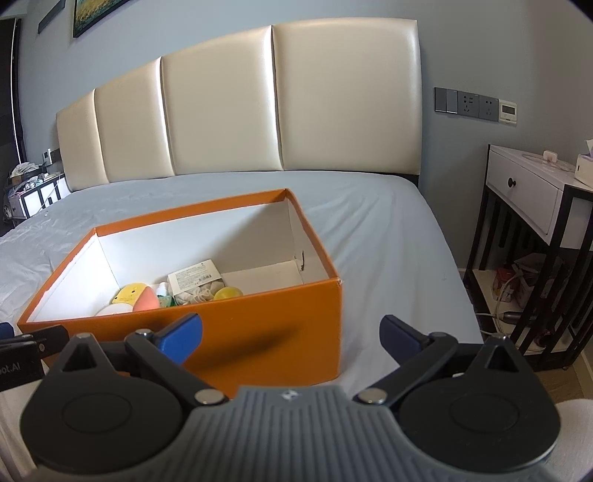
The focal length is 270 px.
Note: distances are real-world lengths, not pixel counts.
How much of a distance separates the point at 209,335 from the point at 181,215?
210 millimetres

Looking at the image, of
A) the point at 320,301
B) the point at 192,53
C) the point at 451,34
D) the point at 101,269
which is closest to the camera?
the point at 320,301

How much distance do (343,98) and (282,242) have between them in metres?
0.586

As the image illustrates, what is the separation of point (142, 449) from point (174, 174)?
44.90 inches

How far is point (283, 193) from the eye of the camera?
352 mm

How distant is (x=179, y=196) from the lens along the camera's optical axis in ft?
2.557

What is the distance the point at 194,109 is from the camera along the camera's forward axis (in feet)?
2.852

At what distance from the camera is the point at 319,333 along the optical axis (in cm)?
19.5

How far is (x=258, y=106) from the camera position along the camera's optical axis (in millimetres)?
821

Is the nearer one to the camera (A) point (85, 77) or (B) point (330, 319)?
(B) point (330, 319)

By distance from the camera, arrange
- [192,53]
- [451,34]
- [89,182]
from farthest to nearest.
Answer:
[89,182] → [192,53] → [451,34]

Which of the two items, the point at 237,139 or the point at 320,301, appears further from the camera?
the point at 237,139

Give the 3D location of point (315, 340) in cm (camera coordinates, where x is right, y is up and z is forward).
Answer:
(1.8, -7.0, 19.8)

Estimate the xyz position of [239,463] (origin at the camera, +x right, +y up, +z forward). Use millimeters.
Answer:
(-9, -37, 36)

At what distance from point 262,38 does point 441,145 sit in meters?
0.686

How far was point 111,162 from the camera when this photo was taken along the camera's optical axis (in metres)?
1.077

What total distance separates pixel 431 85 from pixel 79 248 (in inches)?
38.99

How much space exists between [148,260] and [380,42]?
32.06 inches

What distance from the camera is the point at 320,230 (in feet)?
1.627

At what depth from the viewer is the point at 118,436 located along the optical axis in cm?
3.7

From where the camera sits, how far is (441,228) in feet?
3.003

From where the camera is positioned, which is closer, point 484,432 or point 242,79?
point 484,432

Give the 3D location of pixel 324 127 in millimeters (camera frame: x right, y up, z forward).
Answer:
(103, 369, 797)
